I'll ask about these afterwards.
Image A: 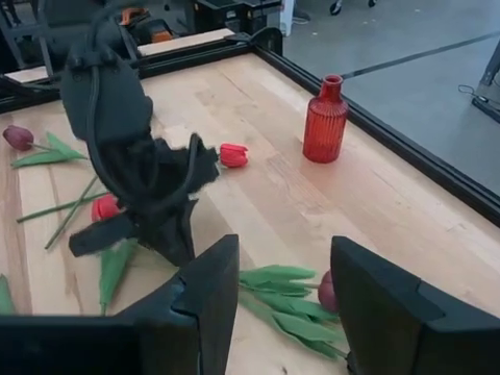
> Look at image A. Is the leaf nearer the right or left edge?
Left
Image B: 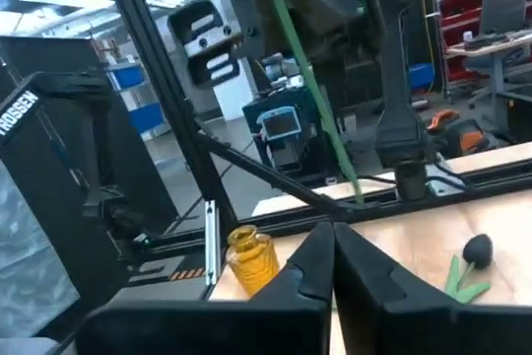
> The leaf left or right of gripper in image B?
Right
